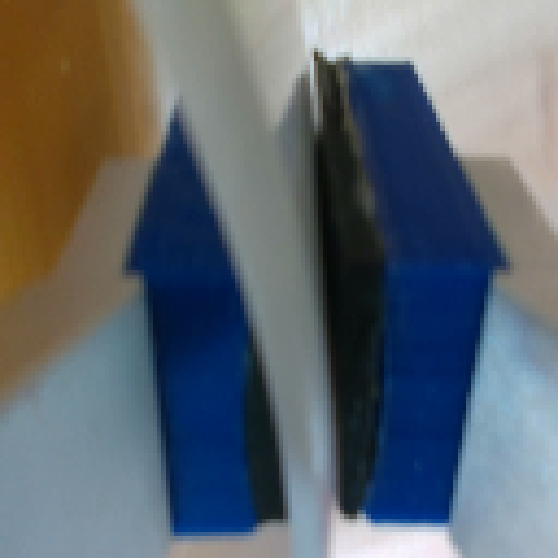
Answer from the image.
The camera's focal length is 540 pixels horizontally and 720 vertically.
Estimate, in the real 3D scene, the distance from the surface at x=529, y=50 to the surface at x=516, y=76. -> Around 0.007 m.
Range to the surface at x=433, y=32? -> I'd say 0.170 m.
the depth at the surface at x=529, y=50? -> The camera is 0.173 m from the surface at x=529, y=50.
